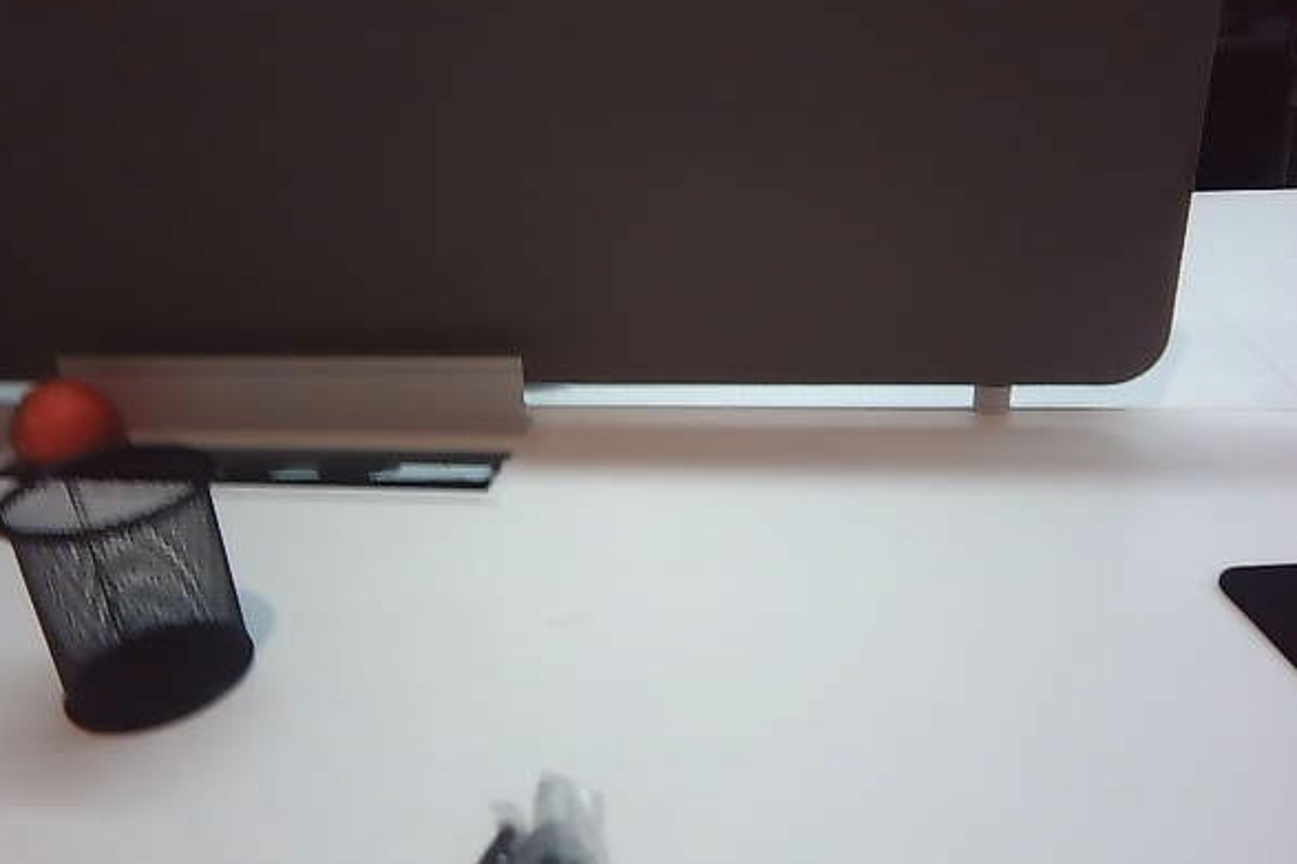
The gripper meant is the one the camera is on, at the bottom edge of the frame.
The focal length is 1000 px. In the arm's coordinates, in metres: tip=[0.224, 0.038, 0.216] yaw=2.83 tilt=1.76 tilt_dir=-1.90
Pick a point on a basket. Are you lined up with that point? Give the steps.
Basket: pixel (122, 582)
Spot straight below the gripper: below the picture
Offset right in the picture ≈ -0.219 m
Offset up in the picture ≈ 0.297 m
Picture right, in the arm's axes = (cos(yaw), sin(yaw)) = (cos(2.83), sin(2.83)) = (-0.952, 0.307)
Picture up, in the arm's axes = (-sin(yaw), cos(yaw)) = (-0.307, -0.952)
Move = offset right × picture right + offset up × picture up = -0.219 × (-0.952, 0.307) + 0.297 × (-0.307, -0.952) = (0.117, -0.350) m
Goal = tip + move = (0.224, 0.038) + (0.117, -0.350) = (0.341, -0.312) m
Distance to move = √(0.117² + (-0.350)²) = 0.369 m
Lined up (within 0.02 m)? 0.369 ≥ 0.02, so no
